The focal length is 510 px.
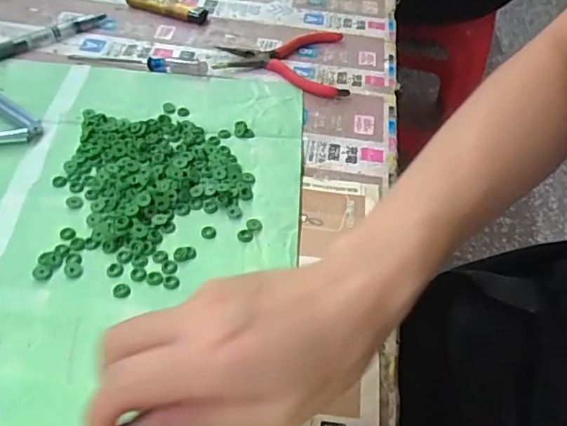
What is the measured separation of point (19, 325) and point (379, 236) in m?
0.200

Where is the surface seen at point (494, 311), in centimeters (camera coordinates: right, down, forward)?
(15.7, 7.4, 38.4)

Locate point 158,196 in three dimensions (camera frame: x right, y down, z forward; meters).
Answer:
(-0.082, -0.011, 0.337)

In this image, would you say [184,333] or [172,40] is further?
[172,40]

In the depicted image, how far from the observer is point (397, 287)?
8.66 inches

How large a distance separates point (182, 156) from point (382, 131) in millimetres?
159

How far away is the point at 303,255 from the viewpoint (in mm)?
325

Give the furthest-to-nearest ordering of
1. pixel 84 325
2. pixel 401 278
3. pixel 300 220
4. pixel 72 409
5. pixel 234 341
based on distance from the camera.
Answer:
pixel 300 220, pixel 84 325, pixel 72 409, pixel 401 278, pixel 234 341

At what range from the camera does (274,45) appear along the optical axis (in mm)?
479

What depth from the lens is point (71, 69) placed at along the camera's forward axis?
1.407 feet

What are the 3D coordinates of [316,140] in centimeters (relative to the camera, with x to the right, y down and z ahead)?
(2.6, -5.6, 39.7)

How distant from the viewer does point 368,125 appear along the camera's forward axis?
1.356ft

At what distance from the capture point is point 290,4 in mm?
527

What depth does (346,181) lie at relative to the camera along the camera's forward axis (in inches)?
14.66

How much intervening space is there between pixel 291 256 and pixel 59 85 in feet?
0.804

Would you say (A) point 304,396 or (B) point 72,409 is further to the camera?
(B) point 72,409

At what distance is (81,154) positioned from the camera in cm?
36.2

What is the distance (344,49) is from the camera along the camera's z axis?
483 millimetres

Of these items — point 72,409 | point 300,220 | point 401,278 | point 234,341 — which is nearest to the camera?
point 234,341

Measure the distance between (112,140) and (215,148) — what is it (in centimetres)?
7.3

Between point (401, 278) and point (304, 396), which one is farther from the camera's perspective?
point (401, 278)

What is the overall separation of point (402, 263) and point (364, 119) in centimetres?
21.8

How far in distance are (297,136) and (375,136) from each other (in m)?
0.063
